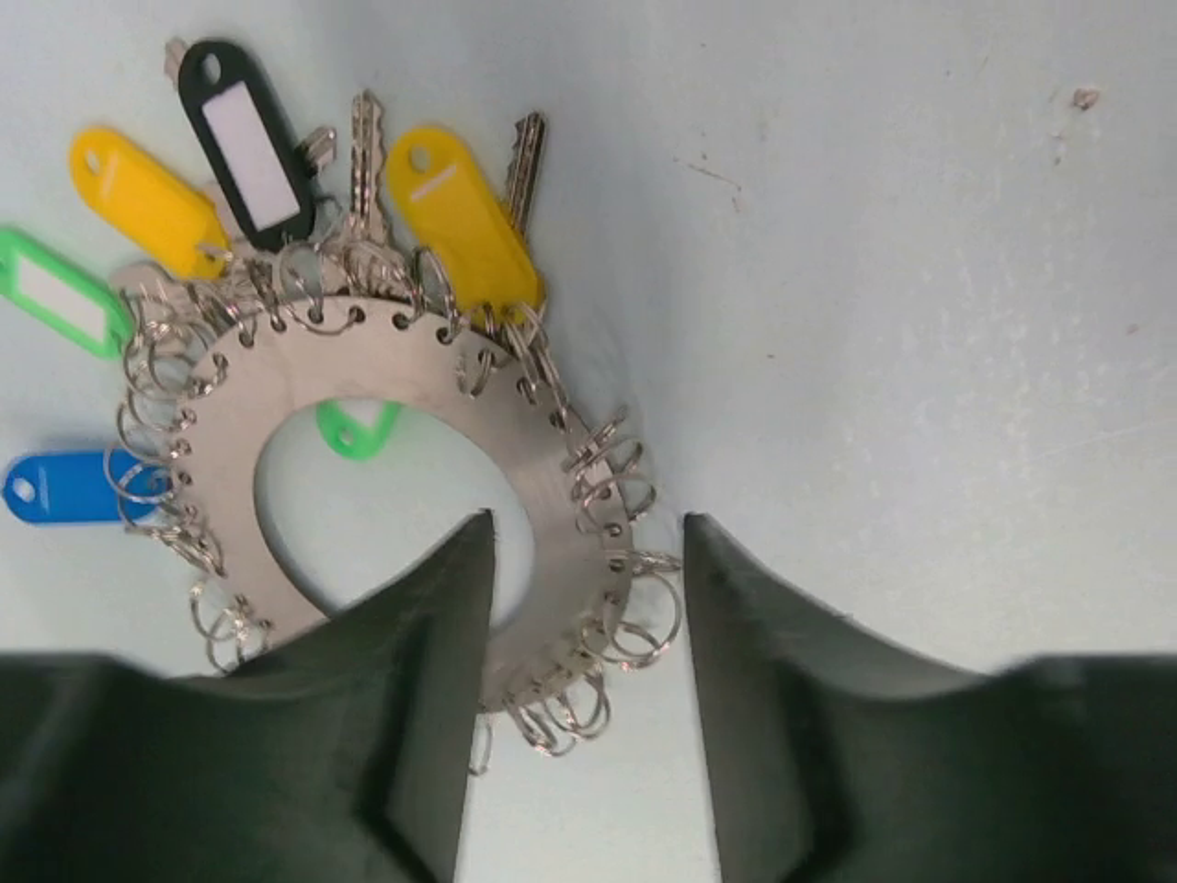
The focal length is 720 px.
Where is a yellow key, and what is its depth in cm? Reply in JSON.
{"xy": [170, 219], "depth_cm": 18.2}
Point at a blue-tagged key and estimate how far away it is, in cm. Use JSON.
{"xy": [50, 488], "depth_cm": 22.1}
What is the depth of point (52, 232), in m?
0.195
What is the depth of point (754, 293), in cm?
16.2
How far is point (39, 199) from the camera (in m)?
0.192
